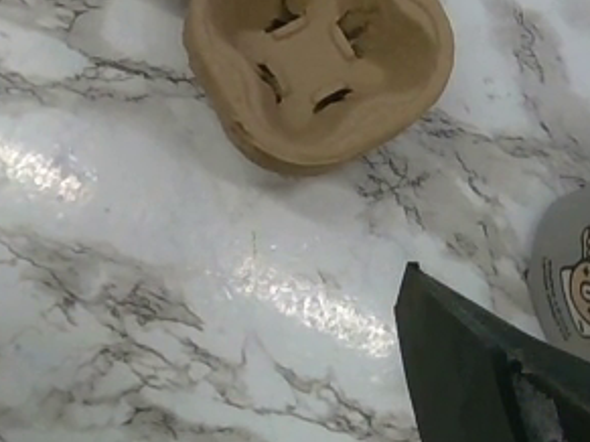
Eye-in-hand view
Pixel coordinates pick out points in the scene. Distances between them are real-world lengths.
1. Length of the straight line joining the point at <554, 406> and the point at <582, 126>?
It's about 37.6 cm.
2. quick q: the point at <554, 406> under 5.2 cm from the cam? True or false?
False
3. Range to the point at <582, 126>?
43.8 cm from the camera.
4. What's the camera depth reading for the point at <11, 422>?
Roughly 37.5 cm from the viewpoint.
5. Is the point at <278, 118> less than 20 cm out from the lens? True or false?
False
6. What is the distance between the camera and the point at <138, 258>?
About 39.4 cm from the camera.
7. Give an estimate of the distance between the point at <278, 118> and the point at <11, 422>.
Close to 19.5 cm.
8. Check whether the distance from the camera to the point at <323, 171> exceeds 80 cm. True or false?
False
